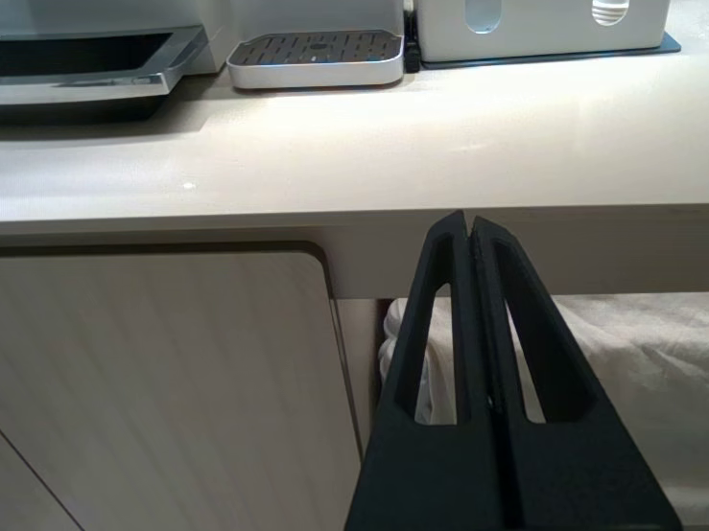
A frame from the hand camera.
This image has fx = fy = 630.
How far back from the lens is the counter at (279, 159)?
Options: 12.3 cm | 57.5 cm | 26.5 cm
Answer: 57.5 cm
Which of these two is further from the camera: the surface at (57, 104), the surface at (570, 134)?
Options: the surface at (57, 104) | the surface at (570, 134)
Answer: the surface at (57, 104)
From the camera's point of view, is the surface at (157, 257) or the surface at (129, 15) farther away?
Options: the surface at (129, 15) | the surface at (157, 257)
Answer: the surface at (129, 15)
